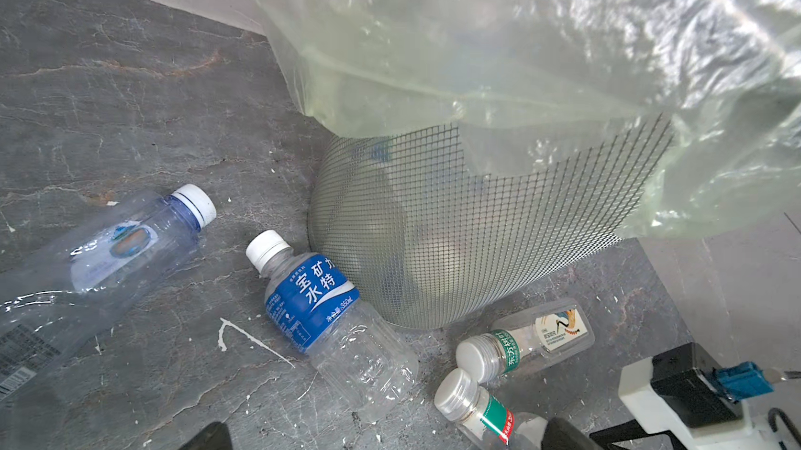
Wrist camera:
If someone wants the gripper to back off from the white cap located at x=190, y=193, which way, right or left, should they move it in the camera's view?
right

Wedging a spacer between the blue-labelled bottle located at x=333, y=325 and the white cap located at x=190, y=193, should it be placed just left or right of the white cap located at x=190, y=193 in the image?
right

